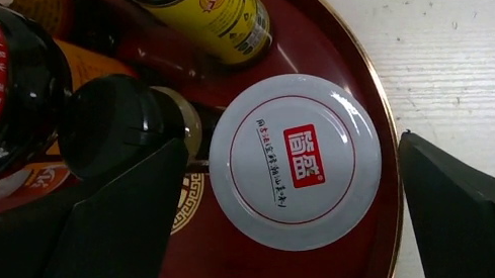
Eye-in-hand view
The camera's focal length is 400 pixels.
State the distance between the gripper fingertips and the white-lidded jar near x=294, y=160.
1.2 centimetres
